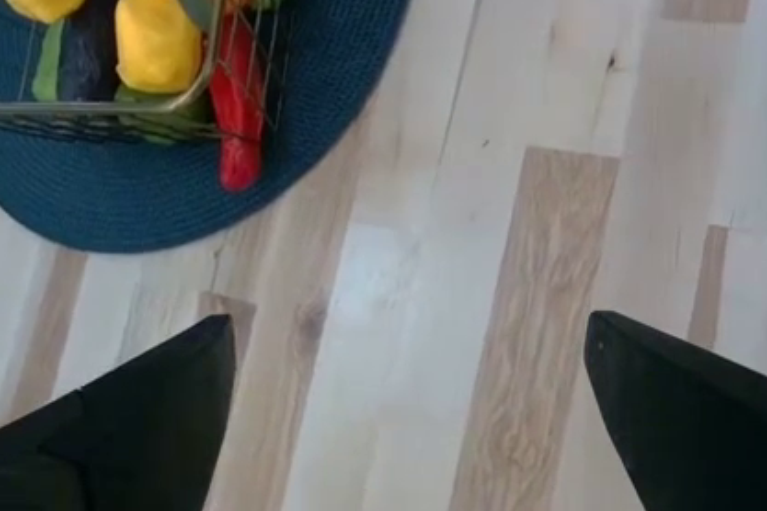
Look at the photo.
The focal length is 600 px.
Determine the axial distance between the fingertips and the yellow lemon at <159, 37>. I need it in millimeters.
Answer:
234
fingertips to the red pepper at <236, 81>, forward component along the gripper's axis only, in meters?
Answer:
0.242
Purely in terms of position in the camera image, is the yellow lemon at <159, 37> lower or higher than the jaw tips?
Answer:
higher
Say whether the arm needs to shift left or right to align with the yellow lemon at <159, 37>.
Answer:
left
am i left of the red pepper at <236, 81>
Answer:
nope
